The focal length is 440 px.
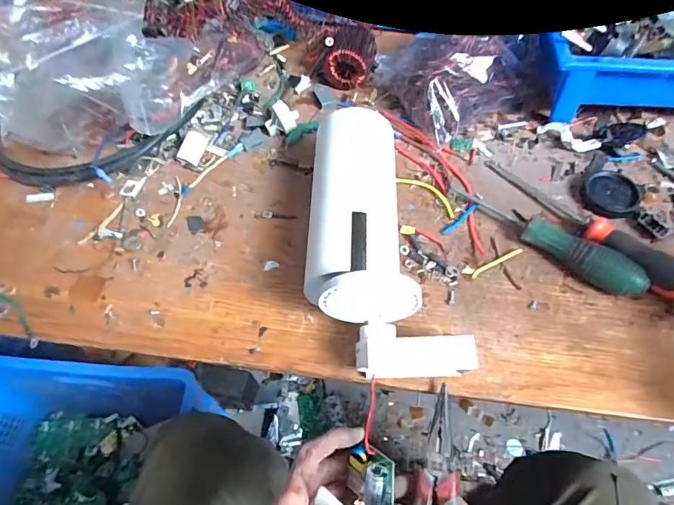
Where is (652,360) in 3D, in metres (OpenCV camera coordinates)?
(0.268, 0.091, 0.375)

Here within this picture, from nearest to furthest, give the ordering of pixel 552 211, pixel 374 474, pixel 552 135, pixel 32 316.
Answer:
1. pixel 374 474
2. pixel 32 316
3. pixel 552 211
4. pixel 552 135

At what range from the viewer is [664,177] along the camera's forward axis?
0.47m

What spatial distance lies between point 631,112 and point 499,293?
31.0cm

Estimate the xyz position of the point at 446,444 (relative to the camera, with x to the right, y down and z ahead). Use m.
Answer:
(0.082, 0.144, 0.331)

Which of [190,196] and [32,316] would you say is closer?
[32,316]

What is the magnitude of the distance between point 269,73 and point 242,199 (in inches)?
8.31

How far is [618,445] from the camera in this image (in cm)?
100.5

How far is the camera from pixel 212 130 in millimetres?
520

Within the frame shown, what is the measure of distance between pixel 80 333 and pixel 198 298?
0.11 m

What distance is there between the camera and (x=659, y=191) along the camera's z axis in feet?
1.53

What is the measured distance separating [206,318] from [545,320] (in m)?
0.30

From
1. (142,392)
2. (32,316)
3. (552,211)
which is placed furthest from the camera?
(142,392)

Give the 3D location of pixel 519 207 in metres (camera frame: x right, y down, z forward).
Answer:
(0.190, -0.047, 0.460)

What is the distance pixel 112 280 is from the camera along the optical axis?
1.387ft

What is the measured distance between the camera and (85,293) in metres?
0.42

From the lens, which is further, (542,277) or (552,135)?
(552,135)

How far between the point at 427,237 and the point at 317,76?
0.908 feet

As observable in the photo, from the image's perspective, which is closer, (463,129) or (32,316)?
(32,316)

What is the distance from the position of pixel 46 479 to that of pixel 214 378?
1.171 ft

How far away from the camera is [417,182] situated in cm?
47.4

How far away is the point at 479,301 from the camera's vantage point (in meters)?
0.40

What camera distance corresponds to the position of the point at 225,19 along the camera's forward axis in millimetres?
540
